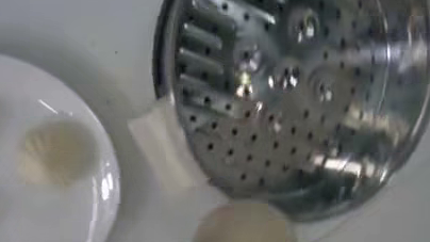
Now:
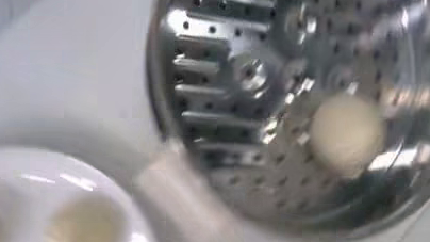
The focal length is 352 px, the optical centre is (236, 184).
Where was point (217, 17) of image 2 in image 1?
out of view
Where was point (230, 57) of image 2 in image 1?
[235, 36]
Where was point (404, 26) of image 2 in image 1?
[387, 56]
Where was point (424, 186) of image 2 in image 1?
[361, 192]
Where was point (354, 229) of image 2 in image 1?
[297, 213]
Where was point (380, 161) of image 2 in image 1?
[334, 163]
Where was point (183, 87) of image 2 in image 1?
[186, 52]
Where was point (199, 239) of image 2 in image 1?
[170, 189]
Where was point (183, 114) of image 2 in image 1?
[181, 76]
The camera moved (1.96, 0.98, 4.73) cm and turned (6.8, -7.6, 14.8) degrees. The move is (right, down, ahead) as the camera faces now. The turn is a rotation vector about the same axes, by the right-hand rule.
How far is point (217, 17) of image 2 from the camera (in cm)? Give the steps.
In image 1: out of view, so can't triangulate
Depth by eye ≈ 32.2 cm
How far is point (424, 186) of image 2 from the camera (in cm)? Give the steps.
In image 1: (361, 192)
Lens distortion: small
Without the rotation = (361, 192) rotated by (-6.8, 7.6, -14.8) degrees = (420, 195)
Disparity in y = 195 − 186 = 9 px, too small to triangulate
Depth by eye ≈ 31.9 cm
